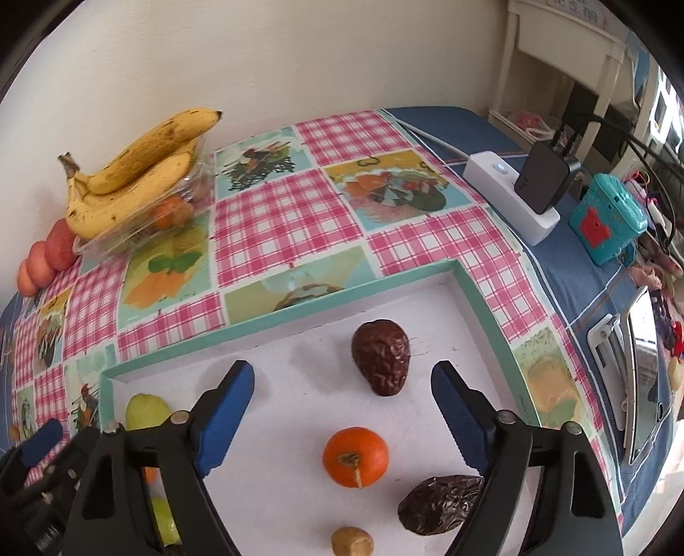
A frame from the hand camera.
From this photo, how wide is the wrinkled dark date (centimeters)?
3.3 cm.
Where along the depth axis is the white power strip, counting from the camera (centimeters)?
20.4 cm.
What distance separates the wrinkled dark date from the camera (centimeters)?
13.9 cm.
